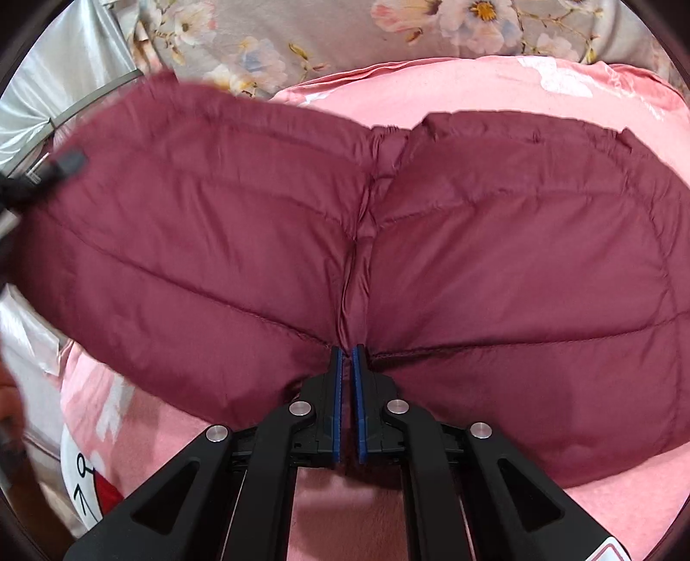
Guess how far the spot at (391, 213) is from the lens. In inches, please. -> 6.3
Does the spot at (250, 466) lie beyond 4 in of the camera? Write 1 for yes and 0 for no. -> 0
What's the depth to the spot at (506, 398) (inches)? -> 3.2
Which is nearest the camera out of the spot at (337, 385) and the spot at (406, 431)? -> spot at (406, 431)
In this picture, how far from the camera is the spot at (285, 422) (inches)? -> 2.8
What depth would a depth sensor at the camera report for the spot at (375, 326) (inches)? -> 5.1
